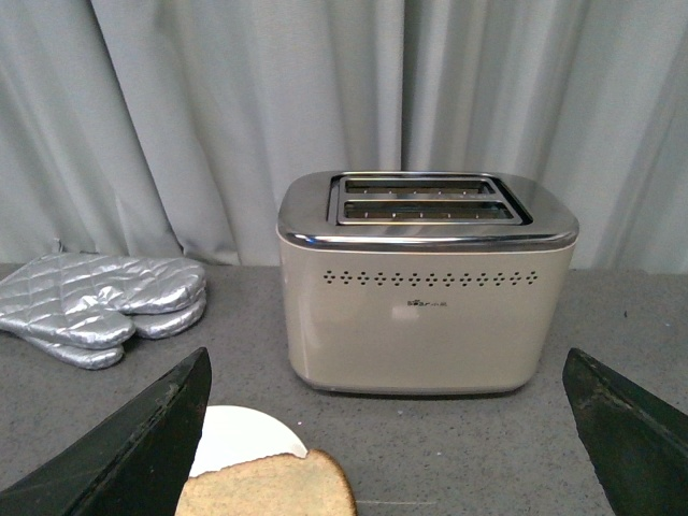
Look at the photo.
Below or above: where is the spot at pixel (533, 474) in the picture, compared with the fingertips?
below

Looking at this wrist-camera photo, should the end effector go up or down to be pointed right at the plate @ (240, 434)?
down

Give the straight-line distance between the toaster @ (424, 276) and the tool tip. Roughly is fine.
around 9 in

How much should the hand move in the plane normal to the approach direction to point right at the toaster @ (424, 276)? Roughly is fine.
right: 2 in, down: 4 in

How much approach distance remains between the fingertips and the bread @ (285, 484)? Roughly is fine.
around 4 in

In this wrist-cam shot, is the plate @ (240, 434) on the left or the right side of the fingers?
left

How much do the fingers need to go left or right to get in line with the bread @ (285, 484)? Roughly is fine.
left: 2 in

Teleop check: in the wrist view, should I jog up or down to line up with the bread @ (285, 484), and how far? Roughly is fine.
down: 9 in

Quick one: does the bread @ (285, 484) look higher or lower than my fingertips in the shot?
lower

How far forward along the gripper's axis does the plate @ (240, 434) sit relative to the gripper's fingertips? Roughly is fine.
around 7 in

